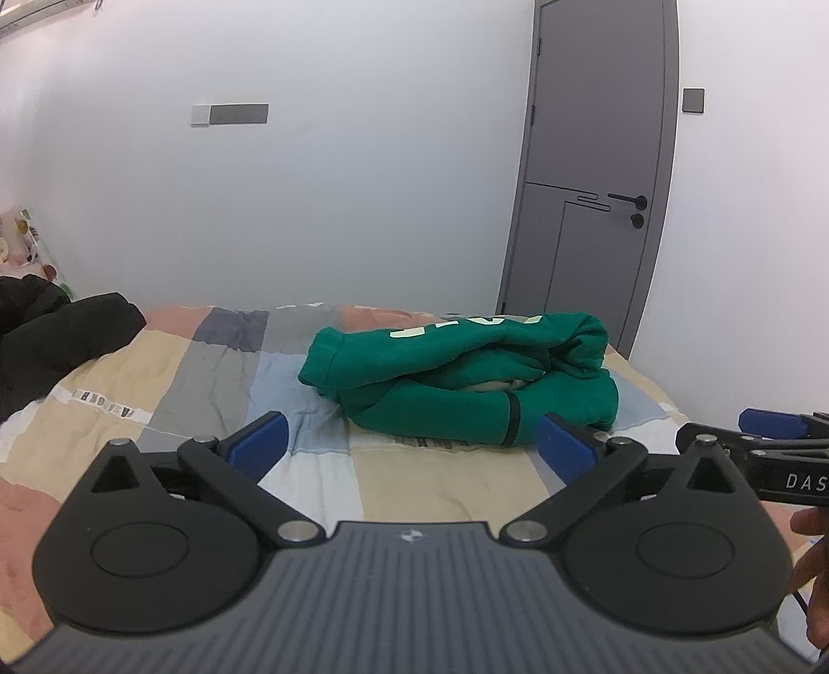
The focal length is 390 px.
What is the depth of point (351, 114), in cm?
157.3
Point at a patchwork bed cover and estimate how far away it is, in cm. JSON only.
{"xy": [171, 374], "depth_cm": 63.1}
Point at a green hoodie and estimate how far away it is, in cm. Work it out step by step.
Position in the image: (460, 383)
Edges: (455, 320), (461, 443)
Span in the image = √((461 − 455)² + (443 − 320)²) = 123 px
Real span ≈ 18.9 cm
Depth = focal length × real span ÷ span in the image = 390 × 18.9 ÷ 123 = 59.9 cm
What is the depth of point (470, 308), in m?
2.270
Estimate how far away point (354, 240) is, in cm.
185.2
